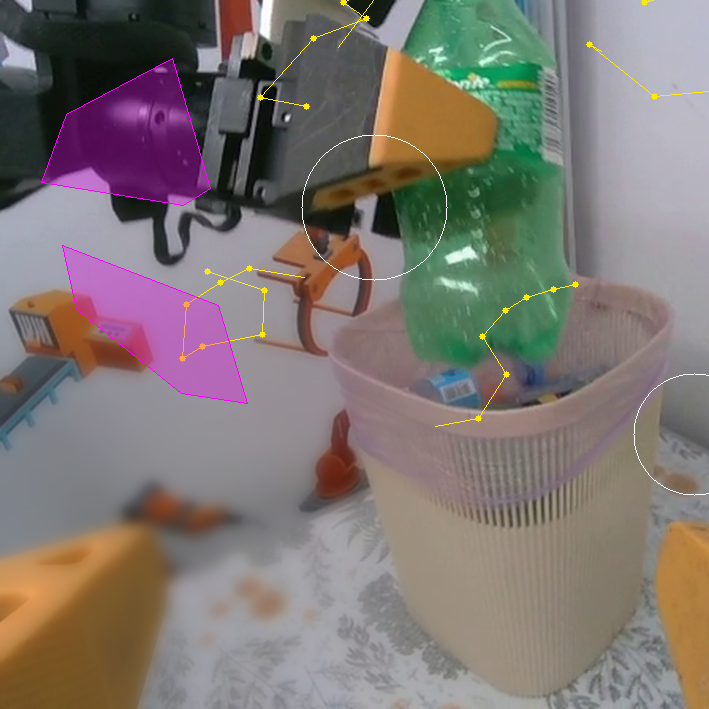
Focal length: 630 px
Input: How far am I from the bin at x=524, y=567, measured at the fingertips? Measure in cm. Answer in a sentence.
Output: It's 40.3 cm.
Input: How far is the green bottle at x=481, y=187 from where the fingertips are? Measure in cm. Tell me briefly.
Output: About 14.2 cm straight-line.
